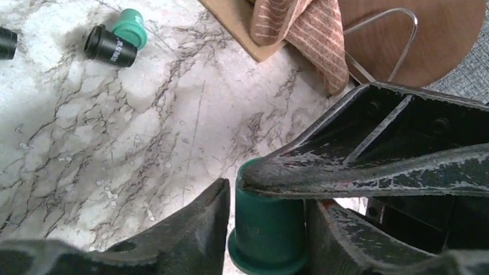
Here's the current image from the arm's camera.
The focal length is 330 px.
the black coffee capsule near x=105, y=47 how wide
(Unit: inches) Format: JSON
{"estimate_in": 1.1}
I'd like the distance from the camera to the black coffee capsule near x=105, y=47. (Unit: inches) Format: JSON
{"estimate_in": 12.6}
